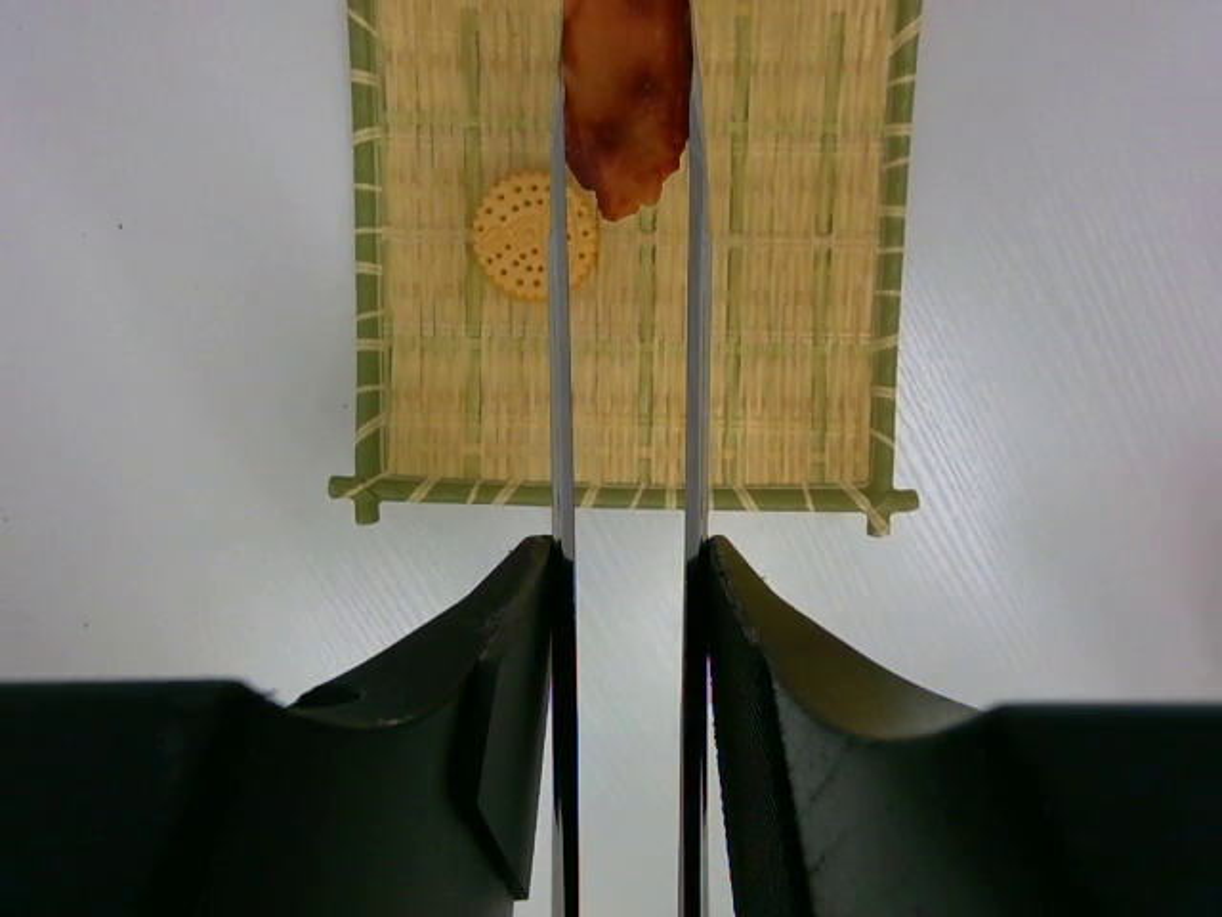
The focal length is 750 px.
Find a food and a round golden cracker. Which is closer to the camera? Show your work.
Food: pixel (625, 48), depth ≈ 18.8 cm
Round golden cracker: pixel (510, 228), depth ≈ 28.1 cm
Comparison: 18.8 < 28.1
Answer: food
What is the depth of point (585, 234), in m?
0.283
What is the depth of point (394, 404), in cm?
29.3
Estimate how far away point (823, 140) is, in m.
0.285
